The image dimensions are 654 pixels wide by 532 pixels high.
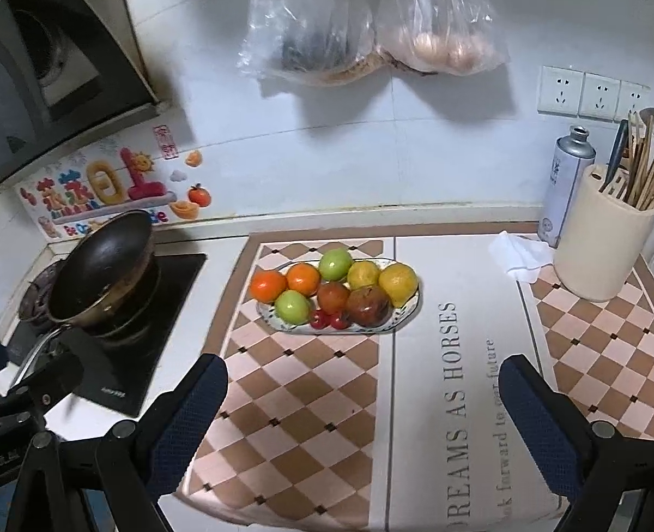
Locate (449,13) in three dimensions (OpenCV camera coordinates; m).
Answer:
(0.145, -0.321, 0.318)

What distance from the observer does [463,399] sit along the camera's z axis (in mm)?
412

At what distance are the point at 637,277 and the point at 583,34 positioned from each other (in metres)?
0.477

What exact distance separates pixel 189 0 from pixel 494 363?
30.11 inches

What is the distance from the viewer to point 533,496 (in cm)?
28.8

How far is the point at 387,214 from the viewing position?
676 millimetres

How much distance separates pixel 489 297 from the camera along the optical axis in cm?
52.1

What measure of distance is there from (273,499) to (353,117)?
603 mm

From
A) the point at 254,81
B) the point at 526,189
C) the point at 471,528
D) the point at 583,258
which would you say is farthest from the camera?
the point at 526,189

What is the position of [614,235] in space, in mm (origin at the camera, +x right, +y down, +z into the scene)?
(427, -44, 367)

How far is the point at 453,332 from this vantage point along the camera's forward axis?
49.1 centimetres

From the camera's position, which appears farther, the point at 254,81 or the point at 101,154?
the point at 101,154

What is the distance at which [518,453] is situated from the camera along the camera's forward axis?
33.5cm

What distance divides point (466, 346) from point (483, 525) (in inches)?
10.66

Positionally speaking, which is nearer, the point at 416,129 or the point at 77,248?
the point at 416,129

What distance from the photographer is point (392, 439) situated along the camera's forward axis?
0.396 metres

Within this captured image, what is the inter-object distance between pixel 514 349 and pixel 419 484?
24.6 centimetres

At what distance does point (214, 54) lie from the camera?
0.482 meters

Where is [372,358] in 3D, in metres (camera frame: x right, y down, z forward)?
(0.067, 0.138, 0.490)

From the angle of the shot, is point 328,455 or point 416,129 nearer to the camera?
point 328,455

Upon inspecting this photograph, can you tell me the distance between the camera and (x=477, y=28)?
1.065 ft

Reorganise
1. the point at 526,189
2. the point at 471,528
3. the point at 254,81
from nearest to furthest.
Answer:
the point at 471,528 → the point at 254,81 → the point at 526,189

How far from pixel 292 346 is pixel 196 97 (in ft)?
1.583
